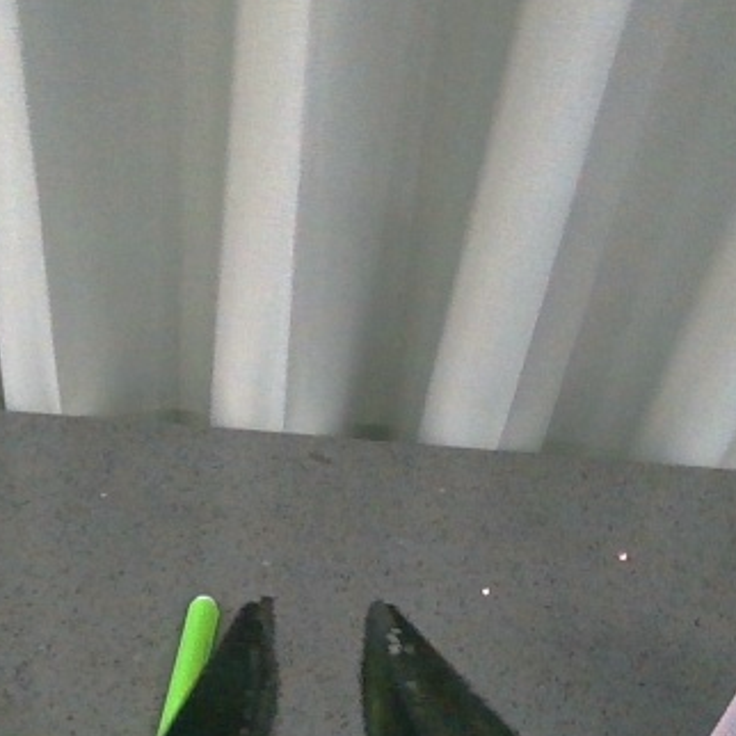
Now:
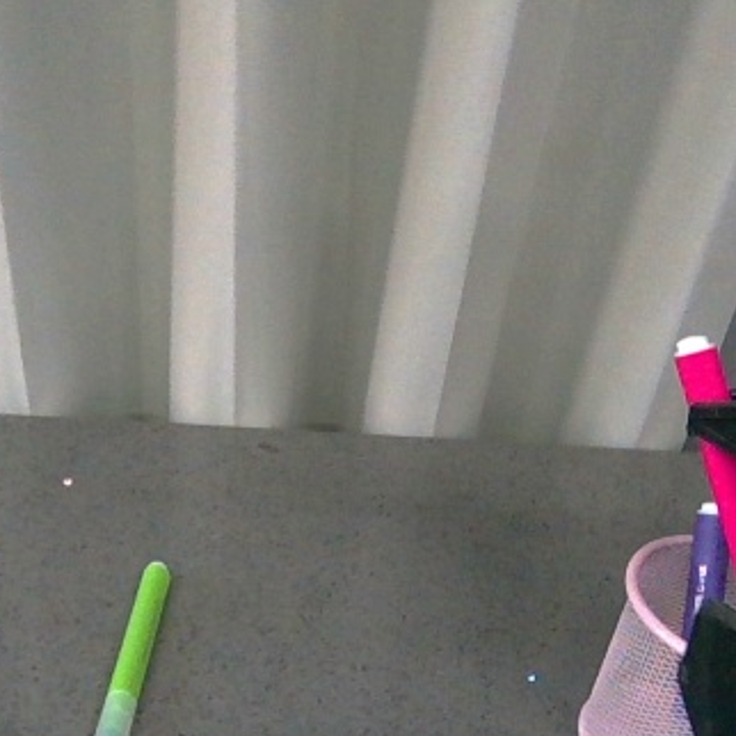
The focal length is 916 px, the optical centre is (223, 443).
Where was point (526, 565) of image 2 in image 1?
[607, 605]
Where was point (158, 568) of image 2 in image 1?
[206, 602]
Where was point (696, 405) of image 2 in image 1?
moved
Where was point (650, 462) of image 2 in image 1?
[735, 485]
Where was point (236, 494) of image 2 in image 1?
[287, 513]
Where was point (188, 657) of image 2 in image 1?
hidden
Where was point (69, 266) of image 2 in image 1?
[108, 255]
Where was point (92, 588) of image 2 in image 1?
[132, 623]
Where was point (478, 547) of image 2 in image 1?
[554, 582]
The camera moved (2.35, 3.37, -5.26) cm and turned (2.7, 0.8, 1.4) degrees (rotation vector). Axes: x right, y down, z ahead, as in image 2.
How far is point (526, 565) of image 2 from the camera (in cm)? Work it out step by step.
Match in image 1: (607, 605)
Lens distortion: small
Without the rotation = (607, 605) rotated by (-2.7, -0.8, -1.4) degrees = (600, 639)
Parallax in x = 600 - 526 = 74 px
Pixels from centre = 600 - 223 = 377 px
Depth = (focal length · move right - pixels from centre · move ahead) / parallax = (916 · 2.35 - 377 · (-5.26)) / 74 = (2152.6 - (-1983.02)) / 74 = 4135.62 / 74 = 55.9 cm
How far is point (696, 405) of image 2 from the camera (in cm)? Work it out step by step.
Match in image 1: it moved, so can't triangulate
Depth by eye ≈ 31.2 cm
